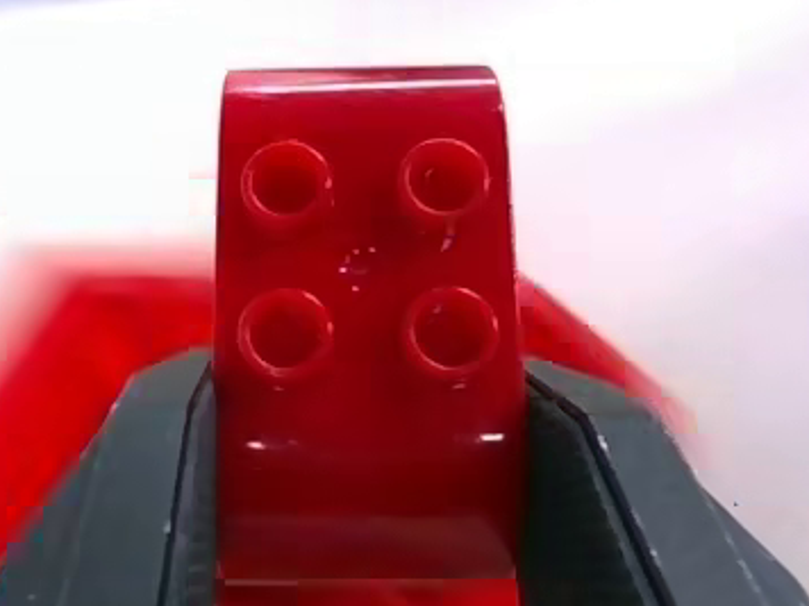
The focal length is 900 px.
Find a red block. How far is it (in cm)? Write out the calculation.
Position in the image: (367, 346)
Endpoints: (363, 72), (372, 578)
Apparent size = sqrt((372 - 363)^2 + (578 - 72)^2) = 506 px
True size ≈ 5.1 cm
Depth = focal length * true size / apparent size = 900 * 5.1 / 506 = 9.1 cm
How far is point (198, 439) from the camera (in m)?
0.076
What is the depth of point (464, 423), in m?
0.084
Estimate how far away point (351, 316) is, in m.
0.087
